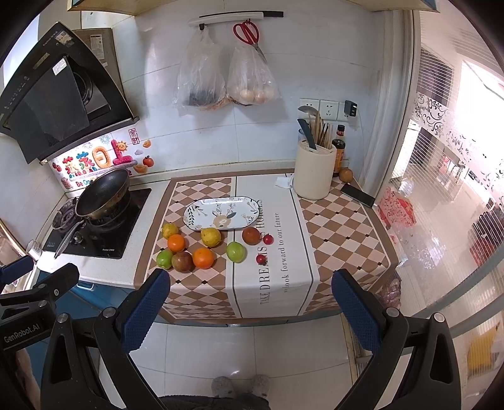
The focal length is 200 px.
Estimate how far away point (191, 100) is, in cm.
55.1
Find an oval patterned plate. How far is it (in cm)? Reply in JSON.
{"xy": [235, 212], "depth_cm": 70.7}
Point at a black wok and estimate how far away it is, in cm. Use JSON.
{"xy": [98, 200], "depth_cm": 71.6}
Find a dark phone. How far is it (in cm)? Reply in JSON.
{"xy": [349, 190], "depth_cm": 76.6}
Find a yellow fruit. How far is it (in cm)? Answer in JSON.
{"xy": [210, 235], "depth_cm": 58.6}
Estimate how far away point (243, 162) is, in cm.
88.1
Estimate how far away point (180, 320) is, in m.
0.72
